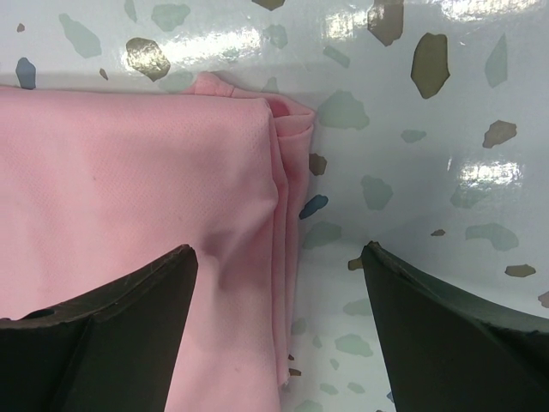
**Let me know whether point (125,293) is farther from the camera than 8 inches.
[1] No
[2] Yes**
1

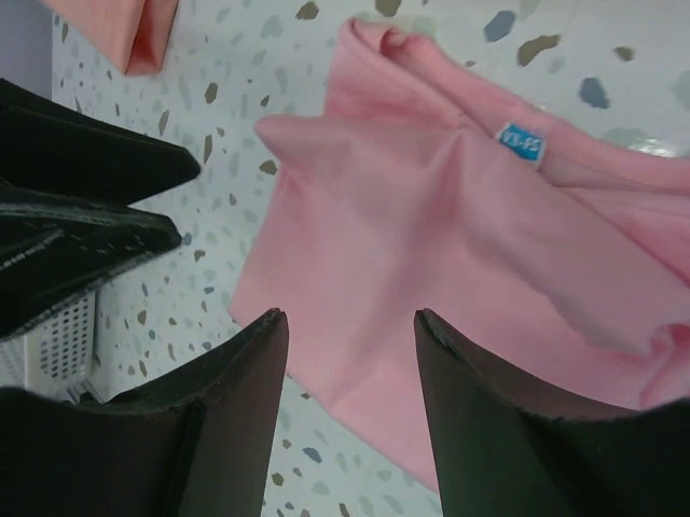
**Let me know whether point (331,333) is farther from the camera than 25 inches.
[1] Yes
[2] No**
2

